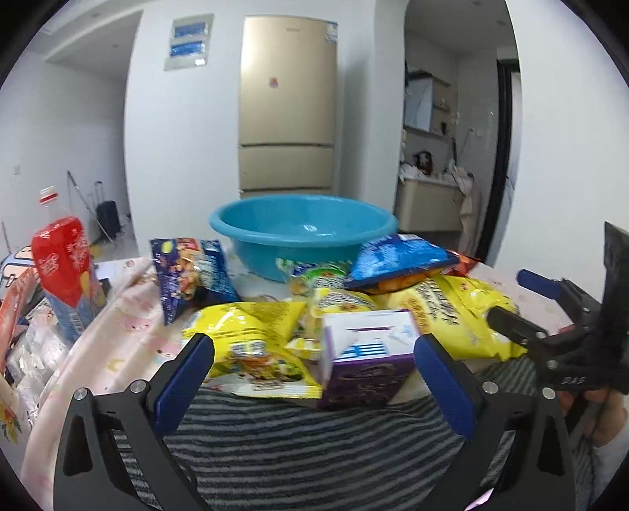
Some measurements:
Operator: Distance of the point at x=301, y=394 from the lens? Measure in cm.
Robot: about 16.4 centimetres
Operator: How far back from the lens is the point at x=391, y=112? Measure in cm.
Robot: about 125.8 centimetres
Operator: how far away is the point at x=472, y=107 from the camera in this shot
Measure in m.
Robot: about 1.543 metres
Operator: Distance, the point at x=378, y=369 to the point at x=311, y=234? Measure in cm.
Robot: about 46.9 centimetres
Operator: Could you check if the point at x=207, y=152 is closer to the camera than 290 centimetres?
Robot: yes
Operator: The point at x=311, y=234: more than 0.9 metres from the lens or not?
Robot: no
